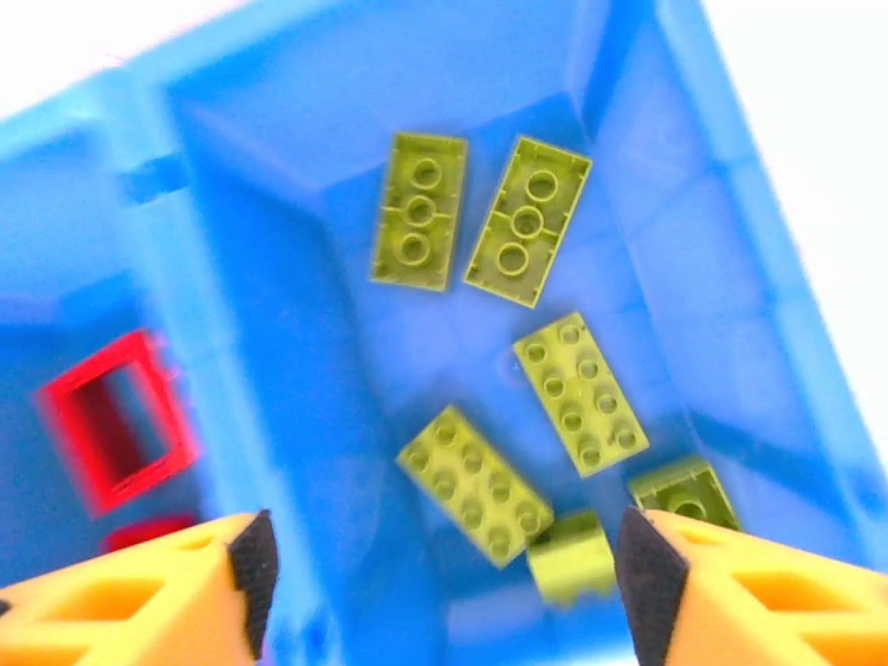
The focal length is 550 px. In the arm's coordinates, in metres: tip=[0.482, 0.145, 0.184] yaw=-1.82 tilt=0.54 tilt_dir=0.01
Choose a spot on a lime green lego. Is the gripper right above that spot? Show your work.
Lime green lego: pixel (451, 461)
Going straight down, the gripper lands at: (496, 433)
Offset right in the image ≈ -0.018 m
Offset up in the image ≈ -0.009 m
Image right, in the arm's axes = (cos(yaw), sin(yaw)) = (cos(-1.82), sin(-1.82)) = (-0.247, -0.969)
Image up, in the arm's axes = (-sin(yaw), cos(yaw)) = (0.969, -0.247)
Move = offset right × image right + offset up × image up = -0.018 × (-0.247, -0.969) + (-0.009) × (0.969, -0.247) = (-0.004, 0.020) m
New position = tip + move = (0.482, 0.145) + (-0.004, 0.020) = (0.478, 0.165) m
Length of the move = √((-0.004)² + 0.020²) = 0.02040 m
Lined up (within 0.02 m)? 0.02040 ≥ 0.02, so no
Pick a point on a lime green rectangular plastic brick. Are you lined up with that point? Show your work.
Lime green rectangular plastic brick: pixel (544, 179)
Going straight down, the gripper lands at: (496, 433)
Offset right in the image ≈ 0.022 m
Offset up in the image ≈ 0.108 m
Image right, in the arm's axes = (cos(yaw), sin(yaw)) = (cos(-1.82), sin(-1.82)) = (-0.247, -0.969)
Image up, in the arm's axes = (-sin(yaw), cos(yaw)) = (0.969, -0.247)
Move = offset right × image right + offset up × image up = 0.022 × (-0.247, -0.969) + 0.108 × (0.969, -0.247) = (0.099, -0.048) m
New position = tip + move = (0.482, 0.145) + (0.099, -0.048) = (0.581, 0.097) m
Length of the move = √(0.099² + (-0.048)²) = 0.110 m
Lined up (within 0.02 m)? 0.110 ≥ 0.02, so no
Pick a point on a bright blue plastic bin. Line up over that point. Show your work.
Bright blue plastic bin: pixel (189, 194)
Going straight down, the gripper lands at: (496, 433)
Offset right in the image ≈ -0.079 m
Offset up in the image ≈ 0.079 m
Image right, in the arm's axes = (cos(yaw), sin(yaw)) = (cos(-1.82), sin(-1.82)) = (-0.247, -0.969)
Image up, in the arm's axes = (-sin(yaw), cos(yaw)) = (0.969, -0.247)
Move = offset right × image right + offset up × image up = -0.079 × (-0.247, -0.969) + 0.079 × (0.969, -0.247) = (0.096, 0.057) m
New position = tip + move = (0.482, 0.145) + (0.096, 0.057) = (0.578, 0.202) m
Length of the move = √(0.096² + 0.057²) = 0.112 m
Already lined up (within 0.02 m)? 0.112 ≥ 0.02, so no
